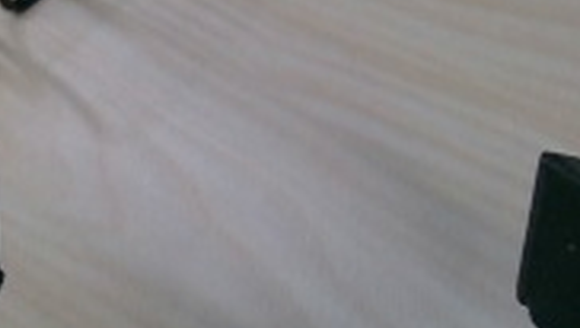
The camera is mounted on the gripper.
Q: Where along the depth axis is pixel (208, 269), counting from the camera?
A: Somewhere near 16.8 cm.
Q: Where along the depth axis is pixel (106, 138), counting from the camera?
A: Somewhere near 18.4 cm.
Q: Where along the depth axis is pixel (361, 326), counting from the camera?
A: Somewhere near 16.3 cm.
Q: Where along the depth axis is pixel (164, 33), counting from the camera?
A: Somewhere near 20.2 cm.
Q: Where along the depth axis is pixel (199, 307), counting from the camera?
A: Somewhere near 16.3 cm.
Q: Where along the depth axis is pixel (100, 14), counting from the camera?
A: Somewhere near 20.5 cm.
